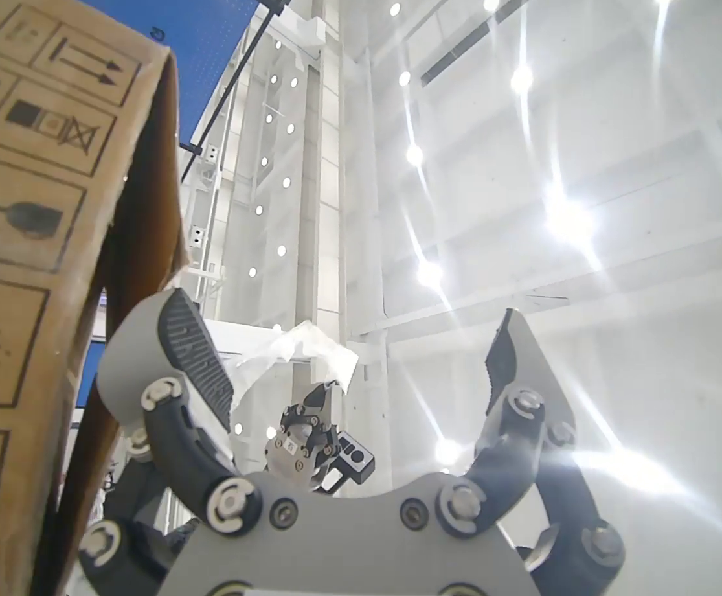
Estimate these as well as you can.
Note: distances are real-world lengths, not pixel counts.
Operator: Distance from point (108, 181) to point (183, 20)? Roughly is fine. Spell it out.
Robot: Two hundred fifty-seven centimetres.
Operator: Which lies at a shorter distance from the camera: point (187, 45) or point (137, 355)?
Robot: Point (137, 355).
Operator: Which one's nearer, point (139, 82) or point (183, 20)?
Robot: Point (139, 82).
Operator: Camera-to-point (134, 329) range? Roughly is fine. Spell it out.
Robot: Nine centimetres.
